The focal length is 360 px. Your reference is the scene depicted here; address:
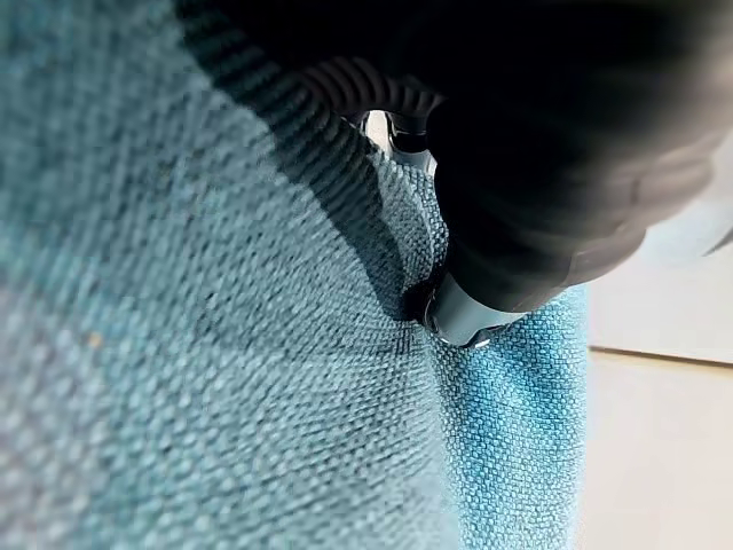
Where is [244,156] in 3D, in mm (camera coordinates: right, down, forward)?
(-26, -28, 72)

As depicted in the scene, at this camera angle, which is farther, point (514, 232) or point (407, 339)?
point (407, 339)

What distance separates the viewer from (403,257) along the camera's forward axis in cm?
9.1

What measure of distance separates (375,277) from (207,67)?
5.2 cm

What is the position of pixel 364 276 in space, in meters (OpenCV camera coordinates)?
(-0.002, -0.004, 0.085)

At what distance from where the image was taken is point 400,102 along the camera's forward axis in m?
0.085

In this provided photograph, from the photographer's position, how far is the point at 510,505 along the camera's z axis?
0.106 meters

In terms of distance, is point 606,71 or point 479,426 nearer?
point 606,71

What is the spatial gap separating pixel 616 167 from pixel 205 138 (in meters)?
0.068

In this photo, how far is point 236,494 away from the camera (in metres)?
0.064

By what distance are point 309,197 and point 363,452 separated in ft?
0.200

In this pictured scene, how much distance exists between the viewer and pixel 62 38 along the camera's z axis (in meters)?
0.052

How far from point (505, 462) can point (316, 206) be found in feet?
0.305

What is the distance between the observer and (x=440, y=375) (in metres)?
0.105

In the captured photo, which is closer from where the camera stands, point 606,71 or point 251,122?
point 606,71

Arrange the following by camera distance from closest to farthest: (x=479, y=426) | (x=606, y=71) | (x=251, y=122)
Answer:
(x=606, y=71) < (x=251, y=122) < (x=479, y=426)

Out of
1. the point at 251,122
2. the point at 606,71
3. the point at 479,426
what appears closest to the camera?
the point at 606,71

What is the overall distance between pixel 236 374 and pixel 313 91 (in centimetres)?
6.3

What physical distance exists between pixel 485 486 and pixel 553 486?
0.023 m

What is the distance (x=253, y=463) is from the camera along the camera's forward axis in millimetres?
68

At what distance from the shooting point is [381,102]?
8.5 cm

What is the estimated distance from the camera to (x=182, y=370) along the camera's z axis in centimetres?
6.5

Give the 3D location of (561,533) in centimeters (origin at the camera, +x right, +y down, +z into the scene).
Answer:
(5.6, 7.2, 10.8)
